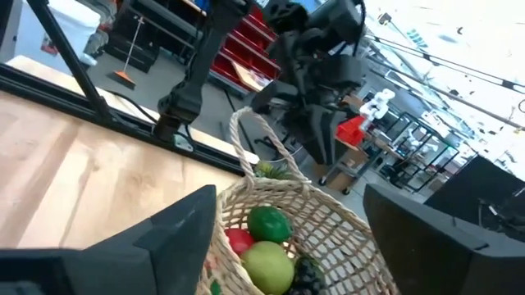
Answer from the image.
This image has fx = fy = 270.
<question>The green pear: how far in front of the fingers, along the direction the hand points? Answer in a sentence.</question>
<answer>That'd be 7.9 inches.</answer>
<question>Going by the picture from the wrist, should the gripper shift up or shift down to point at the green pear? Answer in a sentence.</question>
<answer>Shift down, then it points at the green pear.</answer>
